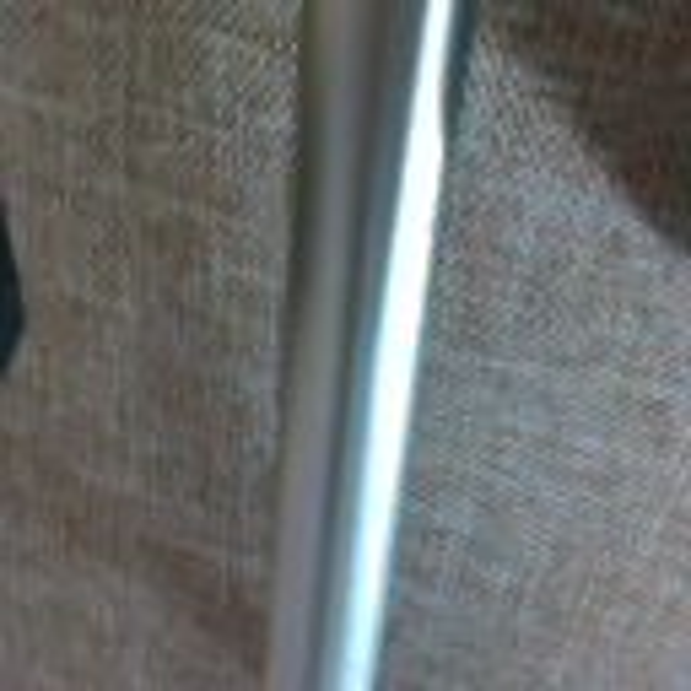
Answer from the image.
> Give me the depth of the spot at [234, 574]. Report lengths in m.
0.106m.
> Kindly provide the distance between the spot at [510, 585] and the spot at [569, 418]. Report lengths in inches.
0.9in.
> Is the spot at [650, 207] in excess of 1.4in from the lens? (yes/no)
Yes.
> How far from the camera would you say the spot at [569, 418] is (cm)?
8.4cm.
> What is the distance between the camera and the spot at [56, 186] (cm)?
8.4cm.
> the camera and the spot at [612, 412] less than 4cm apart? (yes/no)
No.
